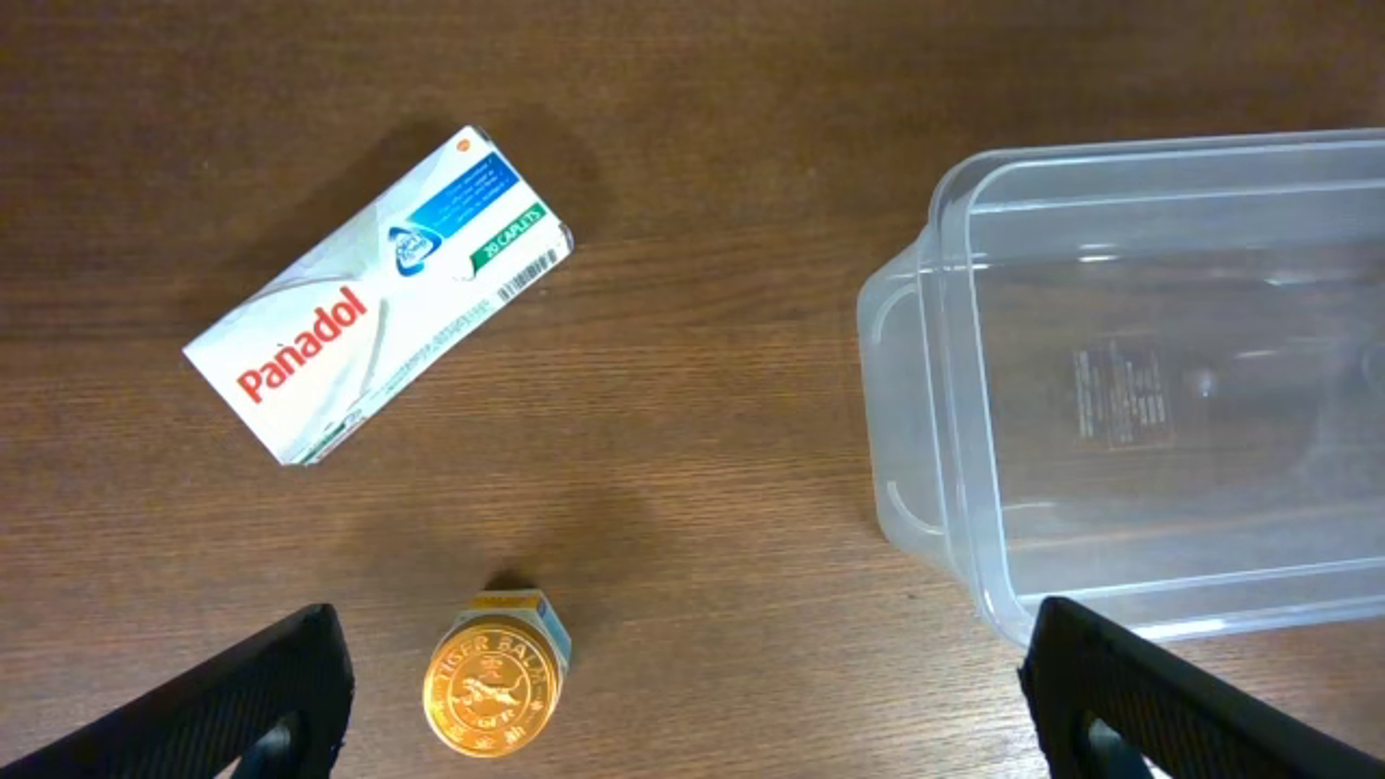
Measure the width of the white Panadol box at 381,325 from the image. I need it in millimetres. 52
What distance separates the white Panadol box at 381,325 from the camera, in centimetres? 22.9
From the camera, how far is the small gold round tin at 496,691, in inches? 8.0
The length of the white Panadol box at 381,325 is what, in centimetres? 11.9
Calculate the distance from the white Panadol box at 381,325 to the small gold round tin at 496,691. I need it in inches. 4.7
